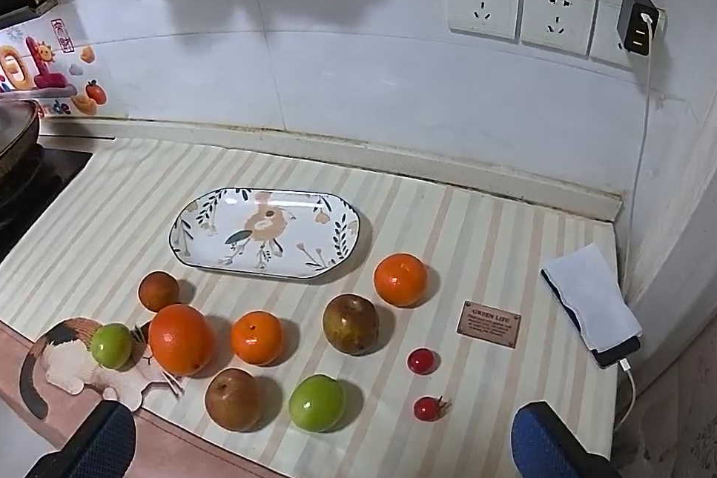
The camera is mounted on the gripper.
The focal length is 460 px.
If the arm's fingers were set just wide enough for the green apple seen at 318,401, would they be too narrow for the white flowered plate seen at 281,234? -> Yes
Is the statement that the white flowered plate seen at 281,234 outsizes the green apple in real life untrue? -> No
